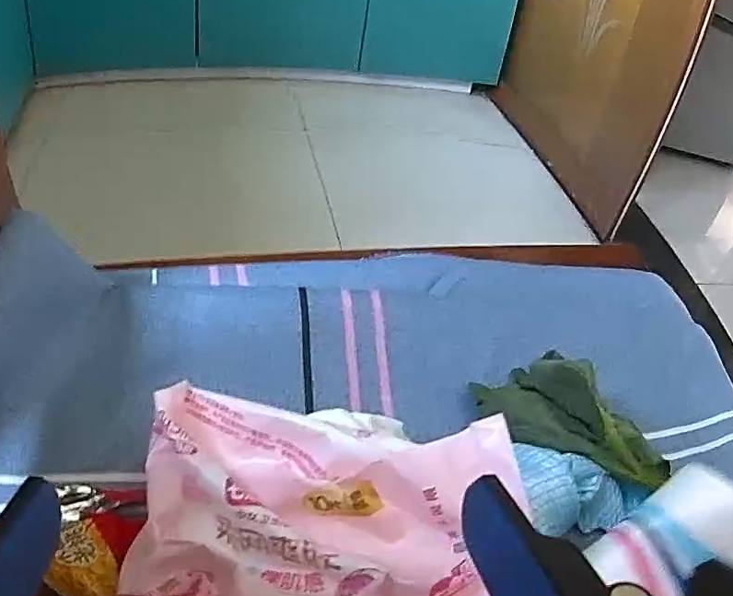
**Question:** Is pixel x=718, y=198 nearer the camera than pixel x=53, y=199 is? Reply YES or NO.
**Answer:** NO

**Question:** how far away is pixel x=114, y=444 from the camera in this shot
Answer in a sentence.
**Answer:** The camera is 8.3 inches from pixel x=114, y=444.

**Question:** Please determine whether pixel x=313, y=590 is closer to the camera than pixel x=133, y=112. Reply YES or NO.
**Answer:** YES

